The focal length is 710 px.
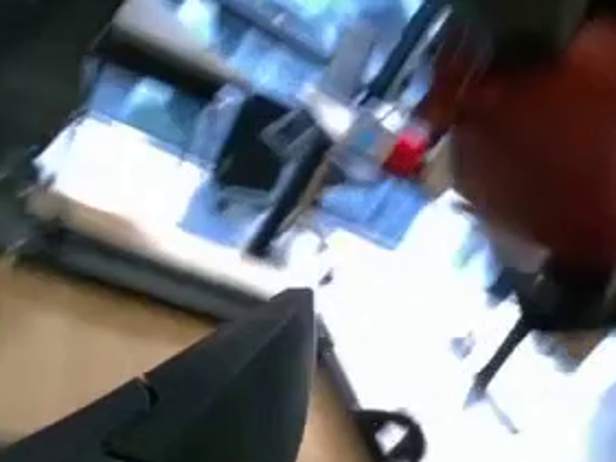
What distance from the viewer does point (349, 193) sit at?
3.889 m

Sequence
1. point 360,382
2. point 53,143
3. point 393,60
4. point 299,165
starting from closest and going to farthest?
point 53,143 < point 360,382 < point 299,165 < point 393,60

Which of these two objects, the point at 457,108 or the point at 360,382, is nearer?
the point at 457,108

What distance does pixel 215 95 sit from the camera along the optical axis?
104.5 centimetres

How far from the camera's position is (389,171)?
7.835 feet

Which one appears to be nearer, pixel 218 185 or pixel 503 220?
pixel 503 220

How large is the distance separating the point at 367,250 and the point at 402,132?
5.667ft

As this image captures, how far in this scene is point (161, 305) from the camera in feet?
2.248

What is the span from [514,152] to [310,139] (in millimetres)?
2756

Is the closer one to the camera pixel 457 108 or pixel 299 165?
pixel 457 108

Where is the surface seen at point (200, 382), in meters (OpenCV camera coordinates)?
(-0.010, 0.015, 0.077)

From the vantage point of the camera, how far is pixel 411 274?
414.0cm

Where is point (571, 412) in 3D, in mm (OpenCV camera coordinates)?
(1392, 969, 3633)

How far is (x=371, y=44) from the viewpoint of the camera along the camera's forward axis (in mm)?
3469

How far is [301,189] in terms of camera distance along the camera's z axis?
2788mm

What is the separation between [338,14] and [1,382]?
328.3 centimetres

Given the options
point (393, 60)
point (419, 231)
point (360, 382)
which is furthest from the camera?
point (419, 231)

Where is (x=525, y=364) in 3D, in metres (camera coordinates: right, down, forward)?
(1.232, 0.761, 3.924)

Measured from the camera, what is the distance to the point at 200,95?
1038mm

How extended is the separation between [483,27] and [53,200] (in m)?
0.631

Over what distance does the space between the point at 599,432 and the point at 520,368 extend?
523mm

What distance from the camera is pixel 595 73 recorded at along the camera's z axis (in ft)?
0.346

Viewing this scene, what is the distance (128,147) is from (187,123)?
0.292 metres
